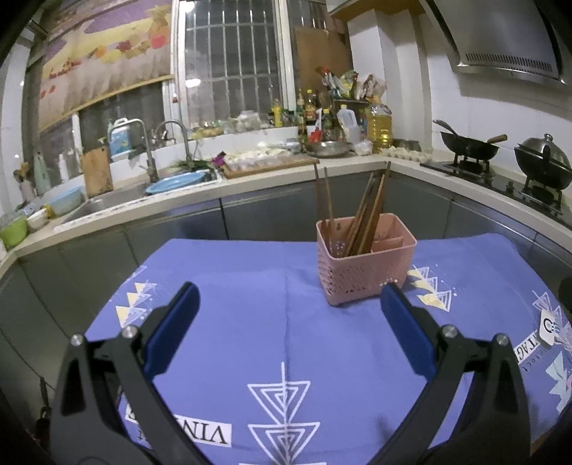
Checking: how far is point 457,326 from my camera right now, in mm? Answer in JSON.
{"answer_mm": 261}

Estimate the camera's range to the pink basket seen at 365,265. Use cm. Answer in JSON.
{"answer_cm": 32}

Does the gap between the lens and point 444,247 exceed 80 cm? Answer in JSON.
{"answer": false}

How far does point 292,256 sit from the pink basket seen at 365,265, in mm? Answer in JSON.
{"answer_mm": 208}

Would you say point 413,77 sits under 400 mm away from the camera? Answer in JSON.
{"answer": false}

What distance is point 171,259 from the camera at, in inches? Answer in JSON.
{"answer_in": 20}

